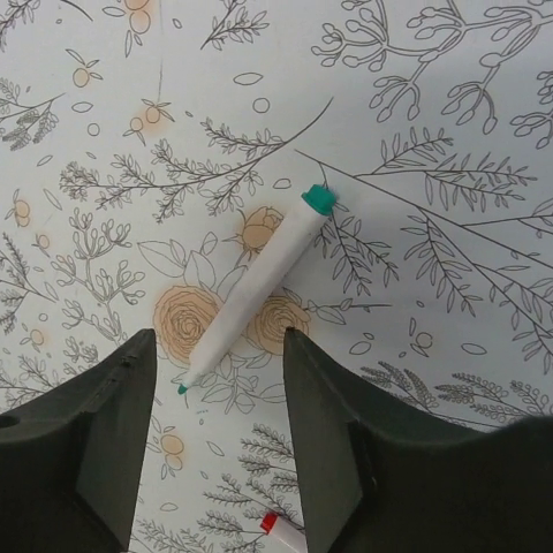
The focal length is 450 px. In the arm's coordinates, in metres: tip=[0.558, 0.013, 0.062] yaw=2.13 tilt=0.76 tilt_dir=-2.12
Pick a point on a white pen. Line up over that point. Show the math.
White pen: at (252, 288)
Where the gripper would land: (259, 309)
Gap right in the picture ~ -0.003 m
Gap up in the picture ~ 0.009 m
Picture right, in the arm's axes = (cos(yaw), sin(yaw)) = (cos(2.13), sin(2.13)) = (-0.531, 0.848)
Picture up, in the arm's axes = (-sin(yaw), cos(yaw)) = (-0.848, -0.531)
Move = gap right * picture right + gap up * picture up = -0.003 * (-0.531, 0.848) + 0.009 * (-0.848, -0.531) = (-0.006, -0.007) m
Target = tip + move = (0.558, 0.013) + (-0.006, -0.007) = (0.552, 0.006) m
Distance to move = sqrt((-0.006)**2 + (-0.007)**2) = 0.009 m
Lined up before the move (within 0.02 m)? 0.009 < 0.02, so yes
